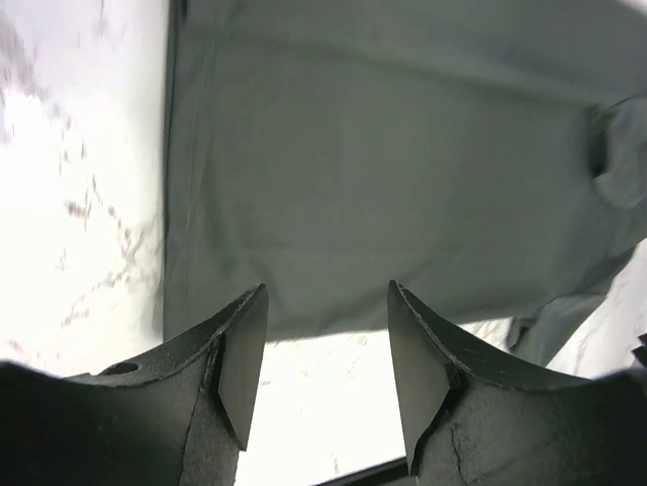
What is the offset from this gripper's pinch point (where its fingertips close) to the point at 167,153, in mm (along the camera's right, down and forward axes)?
(-93, -72, 81)

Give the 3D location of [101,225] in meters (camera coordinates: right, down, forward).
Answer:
(-0.132, -0.011, 0.227)

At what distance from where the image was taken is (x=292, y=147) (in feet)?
0.865

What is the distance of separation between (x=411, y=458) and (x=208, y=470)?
5.5 cm

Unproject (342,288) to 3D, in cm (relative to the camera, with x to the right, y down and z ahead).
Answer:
(1.1, 3.5, 32.5)

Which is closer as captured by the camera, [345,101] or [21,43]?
[21,43]

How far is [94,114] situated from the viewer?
0.207m

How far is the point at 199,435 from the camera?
0.074 meters

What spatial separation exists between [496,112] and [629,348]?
0.554 metres

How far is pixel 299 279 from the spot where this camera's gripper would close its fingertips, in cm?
15.6

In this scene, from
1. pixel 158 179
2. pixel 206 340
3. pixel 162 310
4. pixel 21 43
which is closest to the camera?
pixel 206 340

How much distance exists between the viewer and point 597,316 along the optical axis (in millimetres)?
556

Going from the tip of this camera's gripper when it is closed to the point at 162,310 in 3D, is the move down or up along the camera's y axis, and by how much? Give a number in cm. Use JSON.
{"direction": "down", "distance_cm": 2.5}

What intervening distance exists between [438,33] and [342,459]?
1.303 feet

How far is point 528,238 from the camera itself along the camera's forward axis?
417 mm

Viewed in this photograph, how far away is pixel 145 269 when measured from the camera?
0.248 meters

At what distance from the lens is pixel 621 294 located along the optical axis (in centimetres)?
56.7

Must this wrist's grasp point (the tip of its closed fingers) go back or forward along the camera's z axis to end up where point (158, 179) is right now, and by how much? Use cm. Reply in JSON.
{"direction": "forward", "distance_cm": 8.4}

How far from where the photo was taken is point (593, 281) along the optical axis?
51.2 cm

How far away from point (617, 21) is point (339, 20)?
0.958ft

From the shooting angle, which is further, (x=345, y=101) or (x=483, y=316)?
(x=483, y=316)

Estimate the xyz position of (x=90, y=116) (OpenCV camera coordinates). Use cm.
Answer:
(-12.6, -6.7, 20.7)

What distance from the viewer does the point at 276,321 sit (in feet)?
1.008

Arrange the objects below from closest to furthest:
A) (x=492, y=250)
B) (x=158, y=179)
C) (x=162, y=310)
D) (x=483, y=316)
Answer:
(x=158, y=179) < (x=162, y=310) < (x=492, y=250) < (x=483, y=316)

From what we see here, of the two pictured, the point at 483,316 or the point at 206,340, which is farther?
the point at 483,316

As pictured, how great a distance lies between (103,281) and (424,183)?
243mm

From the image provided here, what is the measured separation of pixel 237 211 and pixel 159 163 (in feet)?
0.182
